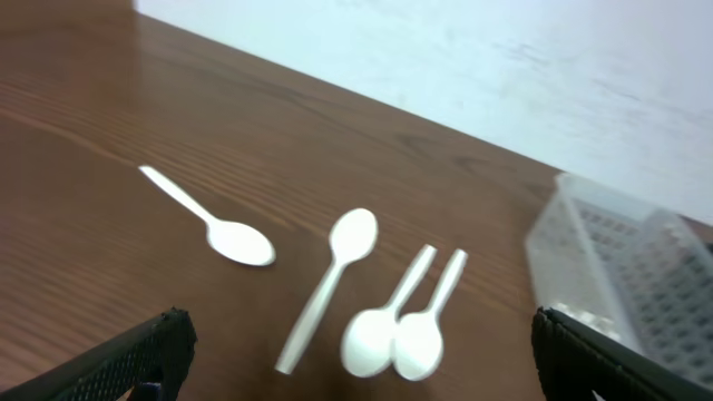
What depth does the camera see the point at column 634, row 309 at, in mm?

Around 358 millimetres.

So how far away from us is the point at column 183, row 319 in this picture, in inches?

Around 3.6 inches.

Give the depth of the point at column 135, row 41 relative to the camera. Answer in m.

Around 0.542 metres.

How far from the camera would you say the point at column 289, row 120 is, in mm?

Around 484 millimetres.

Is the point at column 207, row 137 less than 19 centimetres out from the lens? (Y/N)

N.

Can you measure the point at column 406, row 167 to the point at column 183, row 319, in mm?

Around 399 millimetres.

